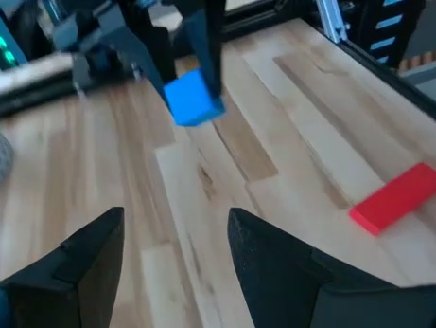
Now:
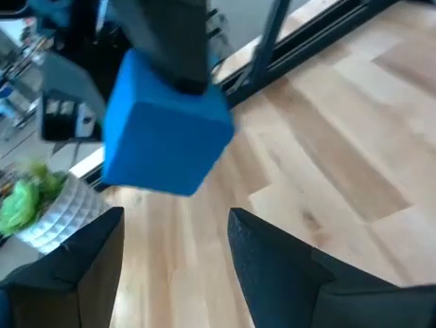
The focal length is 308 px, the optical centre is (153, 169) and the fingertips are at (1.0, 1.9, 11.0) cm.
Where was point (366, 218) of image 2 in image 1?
[247, 179]
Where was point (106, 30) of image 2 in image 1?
out of view
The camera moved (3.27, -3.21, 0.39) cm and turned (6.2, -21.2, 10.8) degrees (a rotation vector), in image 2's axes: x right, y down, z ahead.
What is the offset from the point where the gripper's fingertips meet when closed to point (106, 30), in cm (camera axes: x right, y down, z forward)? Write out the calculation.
Match in image 1: out of view, so can't triangulate
Estimated depth ≈ 14.5 cm
Right of the camera = (x - centre x) * depth / focal length = (106 - 153) * 14.5 / 308 = -2.2 cm
Down from the camera = (y - centre y) * depth / focal length = (30 - 169) * 14.5 / 308 = -6.5 cm
From the fingertips = (right, down, depth) - fingertips = (-2.2, -6.5, 14.5) - (1.0, 1.9, 11.0) = (-3.2, -8.4, 3.5) cm
Would the fingertips close on that exact spot? no
